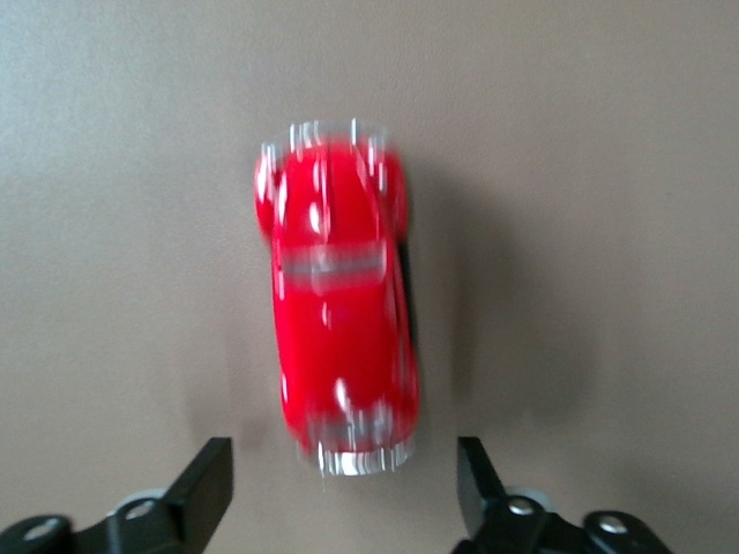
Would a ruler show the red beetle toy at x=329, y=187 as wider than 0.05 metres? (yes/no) no
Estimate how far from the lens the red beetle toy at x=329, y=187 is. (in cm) 11.9 centimetres
